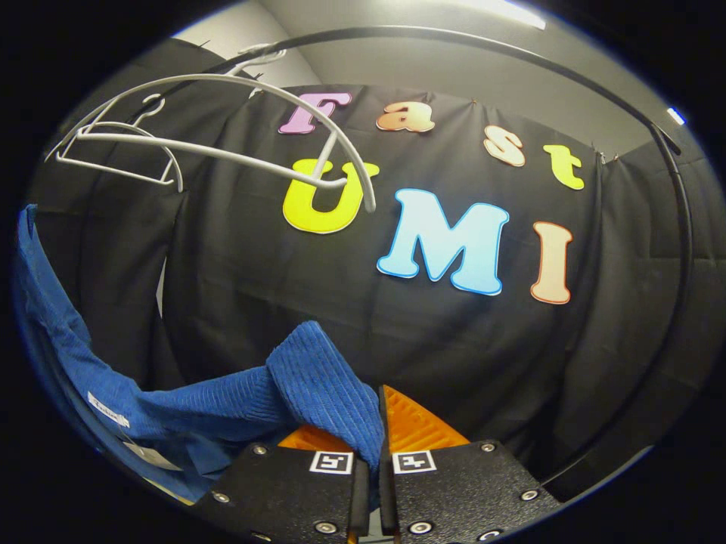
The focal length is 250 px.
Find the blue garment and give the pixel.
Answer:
(249, 400)

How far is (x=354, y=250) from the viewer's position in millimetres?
663

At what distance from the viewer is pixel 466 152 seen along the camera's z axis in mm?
683

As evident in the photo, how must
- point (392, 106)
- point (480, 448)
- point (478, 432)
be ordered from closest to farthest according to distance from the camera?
point (480, 448)
point (478, 432)
point (392, 106)

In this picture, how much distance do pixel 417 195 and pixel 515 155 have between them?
459mm

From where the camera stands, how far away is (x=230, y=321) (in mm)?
669

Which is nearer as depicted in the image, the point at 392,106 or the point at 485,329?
the point at 485,329

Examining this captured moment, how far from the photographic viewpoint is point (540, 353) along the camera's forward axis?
55.3cm

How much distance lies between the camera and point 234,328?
0.664 m

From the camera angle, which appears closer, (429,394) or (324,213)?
(429,394)

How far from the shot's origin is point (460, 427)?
553mm

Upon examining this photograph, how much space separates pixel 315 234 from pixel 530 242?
2.126 feet

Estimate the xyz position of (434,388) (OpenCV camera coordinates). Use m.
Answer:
(0.193, 0.363, 0.570)

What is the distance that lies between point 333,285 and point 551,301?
0.656 meters

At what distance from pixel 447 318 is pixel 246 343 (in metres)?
0.594

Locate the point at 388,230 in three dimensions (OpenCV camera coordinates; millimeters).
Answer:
(70, -133, 664)

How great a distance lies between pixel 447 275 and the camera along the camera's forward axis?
618mm

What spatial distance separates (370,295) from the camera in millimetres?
632
